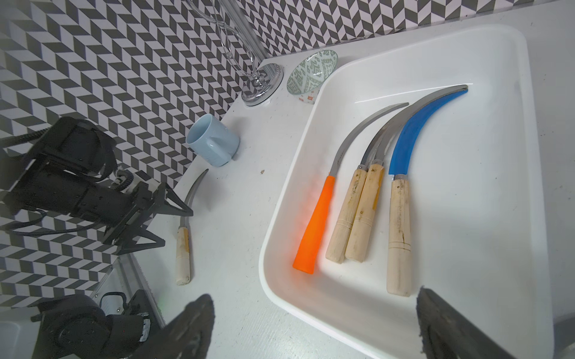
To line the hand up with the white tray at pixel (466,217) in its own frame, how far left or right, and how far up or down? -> 0.180 meters to the right; 0.039 meters down
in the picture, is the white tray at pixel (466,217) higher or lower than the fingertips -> higher
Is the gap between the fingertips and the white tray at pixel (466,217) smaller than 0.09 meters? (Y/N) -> N
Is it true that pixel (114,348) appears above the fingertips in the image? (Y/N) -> N
